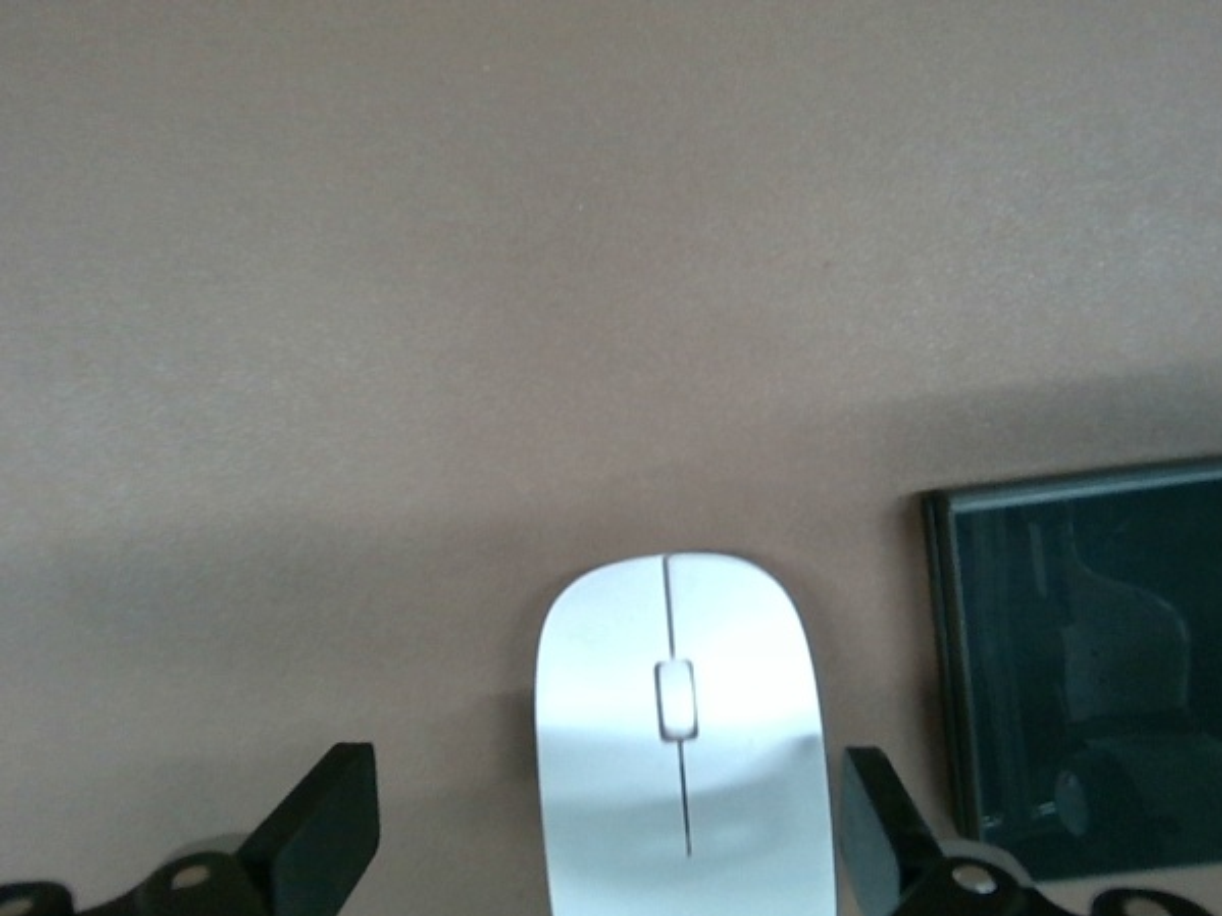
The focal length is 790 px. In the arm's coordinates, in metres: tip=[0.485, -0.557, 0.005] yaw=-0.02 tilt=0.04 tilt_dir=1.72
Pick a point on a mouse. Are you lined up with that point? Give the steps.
Mouse: at (686, 766)
Going straight down, the gripper lands at: (609, 797)
Offset right in the picture ~ 0.016 m
Offset up in the picture ~ 0.012 m
Picture right, in the arm's axes = (cos(yaw), sin(yaw)) = (cos(-0.02), sin(-0.02)) = (1.000, -0.020)
Picture up, in the arm's axes = (-sin(yaw), cos(yaw)) = (0.020, 1.000)
Move = offset right * picture right + offset up * picture up = 0.016 * (1.000, -0.020) + 0.012 * (0.020, 1.000) = (0.016, 0.012) m
New position = tip + move = (0.485, -0.557) + (0.016, 0.012) = (0.501, -0.545) m
Length of the move = sqrt(0.016**2 + 0.012**2) = 0.02000 m
Lined up (within 0.02 m)? 0.02000 >= 0.02, so no
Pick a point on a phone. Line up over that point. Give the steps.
Phone: at (1123, 657)
Going straight down, the gripper lands at: (609, 797)
Offset right in the picture ~ 0.106 m
Offset up in the picture ~ 0.028 m
Picture right, in the arm's axes = (cos(yaw), sin(yaw)) = (cos(-0.02), sin(-0.02)) = (1.000, -0.020)
Picture up, in the arm's axes = (-sin(yaw), cos(yaw)) = (0.020, 1.000)
Move = offset right * picture right + offset up * picture up = 0.106 * (1.000, -0.020) + 0.028 * (0.020, 1.000) = (0.107, 0.026) m
New position = tip + move = (0.485, -0.557) + (0.107, 0.026) = (0.592, -0.531) m
Length of the move = sqrt(0.107**2 + 0.026**2) = 0.110 m
Lined up before moving (within 0.02 m)? 0.110 >= 0.02, so no
